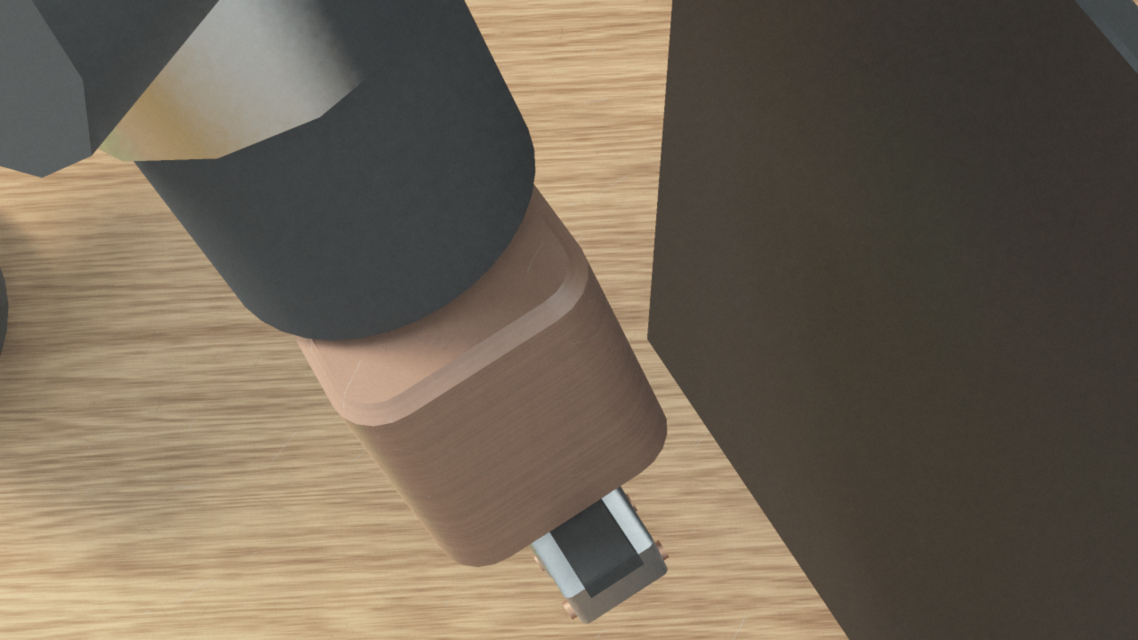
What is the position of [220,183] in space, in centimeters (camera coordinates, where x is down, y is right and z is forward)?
(-2.3, -5.9, 32.6)

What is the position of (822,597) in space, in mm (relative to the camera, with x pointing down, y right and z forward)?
(86, 79, 600)

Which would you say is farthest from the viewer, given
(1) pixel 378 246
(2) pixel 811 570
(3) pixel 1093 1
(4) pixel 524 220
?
(2) pixel 811 570

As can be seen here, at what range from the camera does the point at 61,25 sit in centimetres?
23.8

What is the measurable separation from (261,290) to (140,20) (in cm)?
11.0

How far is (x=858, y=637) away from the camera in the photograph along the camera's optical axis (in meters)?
0.586

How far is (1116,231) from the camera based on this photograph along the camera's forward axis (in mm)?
332

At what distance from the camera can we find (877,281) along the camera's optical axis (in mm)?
439

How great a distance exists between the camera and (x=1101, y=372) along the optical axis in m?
0.362

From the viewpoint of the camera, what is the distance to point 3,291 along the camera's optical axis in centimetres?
79.5

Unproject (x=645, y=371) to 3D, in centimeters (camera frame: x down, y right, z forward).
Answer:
(2.1, 3.1, 79.0)

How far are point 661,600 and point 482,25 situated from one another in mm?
279

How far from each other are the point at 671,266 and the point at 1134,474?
0.227 m

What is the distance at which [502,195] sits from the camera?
0.358 m

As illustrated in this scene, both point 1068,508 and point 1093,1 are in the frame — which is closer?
point 1093,1

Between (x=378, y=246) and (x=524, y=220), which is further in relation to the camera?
(x=524, y=220)

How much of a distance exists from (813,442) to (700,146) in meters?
0.092

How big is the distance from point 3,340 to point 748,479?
34.2 centimetres

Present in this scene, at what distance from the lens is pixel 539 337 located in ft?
1.177

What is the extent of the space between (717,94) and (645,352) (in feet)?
1.075

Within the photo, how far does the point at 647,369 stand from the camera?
2.594 ft

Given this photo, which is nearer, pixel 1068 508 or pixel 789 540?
pixel 1068 508

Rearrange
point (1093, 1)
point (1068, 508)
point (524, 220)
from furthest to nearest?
point (1068, 508), point (524, 220), point (1093, 1)
